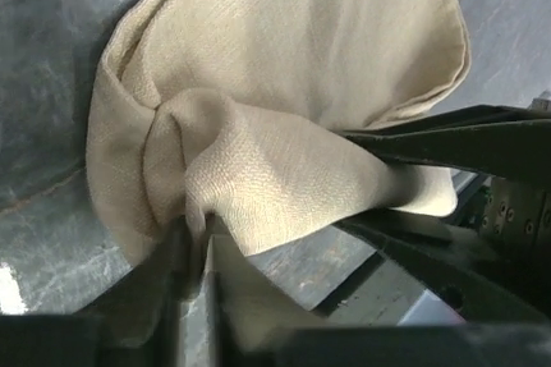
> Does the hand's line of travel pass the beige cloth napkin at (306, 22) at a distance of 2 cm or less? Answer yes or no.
no
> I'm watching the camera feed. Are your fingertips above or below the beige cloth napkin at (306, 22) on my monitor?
below
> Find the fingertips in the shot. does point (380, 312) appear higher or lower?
lower
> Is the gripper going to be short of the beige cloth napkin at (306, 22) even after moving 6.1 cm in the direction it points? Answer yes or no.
yes
